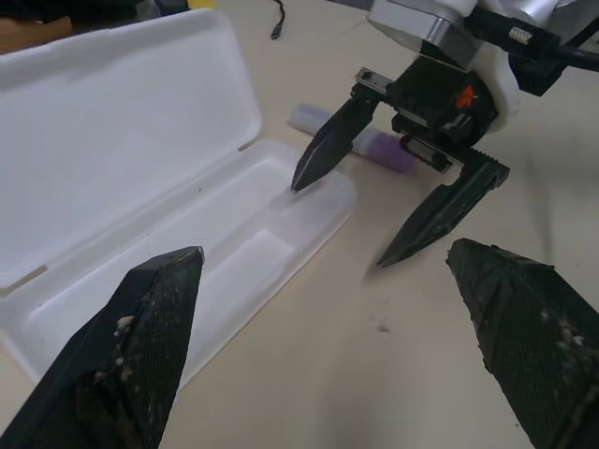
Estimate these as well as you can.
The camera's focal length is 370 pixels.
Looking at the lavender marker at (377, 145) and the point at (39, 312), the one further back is the lavender marker at (377, 145).
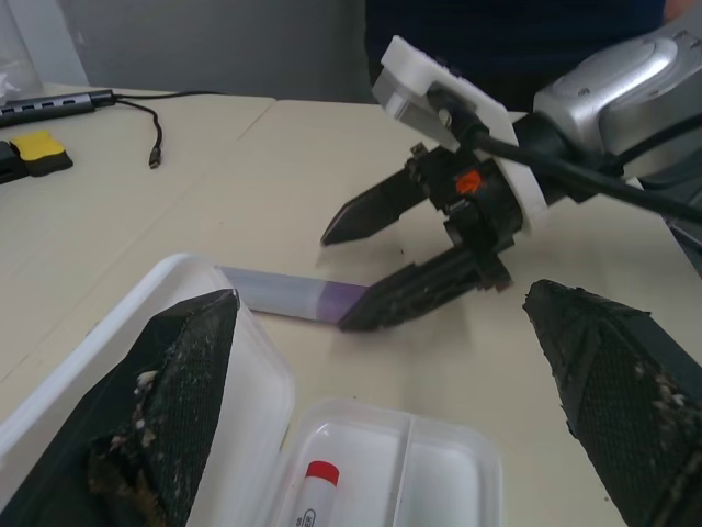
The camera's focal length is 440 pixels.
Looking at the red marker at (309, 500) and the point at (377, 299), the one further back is the point at (377, 299).
